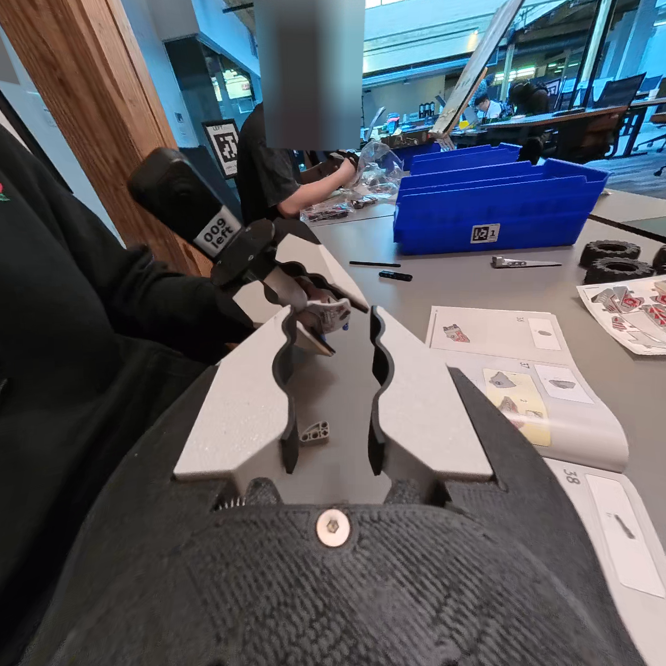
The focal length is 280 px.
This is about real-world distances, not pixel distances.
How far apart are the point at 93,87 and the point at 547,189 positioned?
87.9 centimetres

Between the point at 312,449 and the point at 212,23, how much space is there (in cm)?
616.6

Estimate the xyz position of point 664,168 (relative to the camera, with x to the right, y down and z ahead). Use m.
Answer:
(4.010, -1.989, 3.385)

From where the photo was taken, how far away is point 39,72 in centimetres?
57.0

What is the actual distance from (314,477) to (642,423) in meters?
0.233

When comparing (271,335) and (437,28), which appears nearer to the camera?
(271,335)

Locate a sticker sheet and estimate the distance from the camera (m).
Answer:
[630,317], 0.286 m

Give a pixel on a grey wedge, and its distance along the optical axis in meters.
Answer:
(522, 262), 0.410 meters

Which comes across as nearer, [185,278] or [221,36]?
[185,278]

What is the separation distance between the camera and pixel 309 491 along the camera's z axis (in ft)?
0.622

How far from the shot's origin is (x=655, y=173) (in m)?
3.345

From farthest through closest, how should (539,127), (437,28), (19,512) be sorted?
1. (437,28)
2. (539,127)
3. (19,512)

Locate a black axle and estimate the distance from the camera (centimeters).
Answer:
(375,265), 49.0 centimeters

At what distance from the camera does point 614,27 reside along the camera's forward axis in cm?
399.9

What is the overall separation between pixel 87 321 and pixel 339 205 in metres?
0.784

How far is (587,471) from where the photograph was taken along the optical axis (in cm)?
17.4

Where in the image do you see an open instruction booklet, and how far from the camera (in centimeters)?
(504, 378), 23.2 centimeters

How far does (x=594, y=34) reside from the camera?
3517 mm

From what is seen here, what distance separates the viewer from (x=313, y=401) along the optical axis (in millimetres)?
255

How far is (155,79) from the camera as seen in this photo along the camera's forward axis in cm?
360.1

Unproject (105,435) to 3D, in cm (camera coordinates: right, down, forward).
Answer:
(-18.8, 8.5, 23.1)
